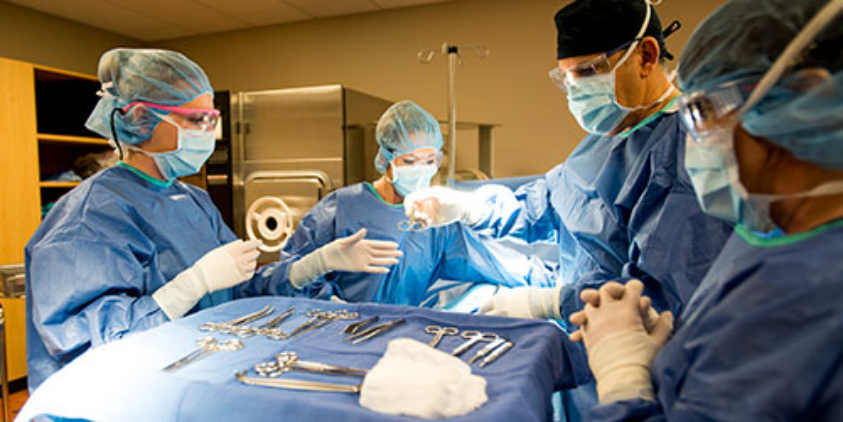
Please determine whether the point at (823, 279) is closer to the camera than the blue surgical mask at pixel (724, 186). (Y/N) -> Y.
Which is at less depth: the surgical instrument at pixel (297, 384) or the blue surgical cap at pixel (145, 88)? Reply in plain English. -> Weighing the surgical instrument at pixel (297, 384) against the blue surgical cap at pixel (145, 88) for camera distance, the nearer is the surgical instrument.
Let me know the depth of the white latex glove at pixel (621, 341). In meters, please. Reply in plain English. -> The white latex glove at pixel (621, 341) is at a depth of 0.897 m.
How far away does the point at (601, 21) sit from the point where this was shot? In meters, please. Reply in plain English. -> The point at (601, 21) appears at a camera distance of 1.288 m.
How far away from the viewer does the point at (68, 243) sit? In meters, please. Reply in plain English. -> The image puts the point at (68, 243) at a depth of 1.218 m.
